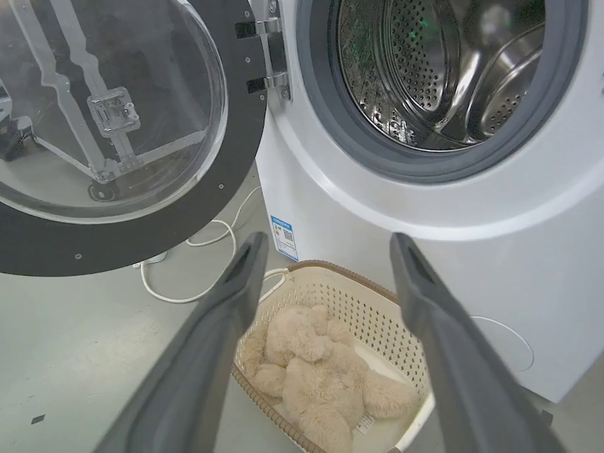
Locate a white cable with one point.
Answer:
[180,301]

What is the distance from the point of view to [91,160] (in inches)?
15.55

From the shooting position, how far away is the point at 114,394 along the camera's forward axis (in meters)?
0.570

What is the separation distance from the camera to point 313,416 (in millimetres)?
405

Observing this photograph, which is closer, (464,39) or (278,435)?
(278,435)

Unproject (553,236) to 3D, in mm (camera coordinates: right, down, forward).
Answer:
(270, 11, 311)

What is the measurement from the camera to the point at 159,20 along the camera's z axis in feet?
1.213

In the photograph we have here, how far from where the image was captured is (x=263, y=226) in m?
0.916

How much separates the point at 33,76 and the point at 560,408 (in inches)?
32.53

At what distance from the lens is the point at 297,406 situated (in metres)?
0.422

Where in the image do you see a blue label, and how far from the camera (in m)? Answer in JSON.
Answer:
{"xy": [284, 235], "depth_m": 0.709}

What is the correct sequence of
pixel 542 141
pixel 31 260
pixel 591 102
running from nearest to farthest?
1. pixel 591 102
2. pixel 542 141
3. pixel 31 260

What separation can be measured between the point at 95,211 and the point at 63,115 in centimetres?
11.9

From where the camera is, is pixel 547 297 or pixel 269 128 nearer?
pixel 547 297

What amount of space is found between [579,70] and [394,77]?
528 millimetres

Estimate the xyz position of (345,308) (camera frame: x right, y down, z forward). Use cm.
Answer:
(8.0, 15.0, 56.4)

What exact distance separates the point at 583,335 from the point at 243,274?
44.8cm

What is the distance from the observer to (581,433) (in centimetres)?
41.3

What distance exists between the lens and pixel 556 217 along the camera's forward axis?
0.300 meters
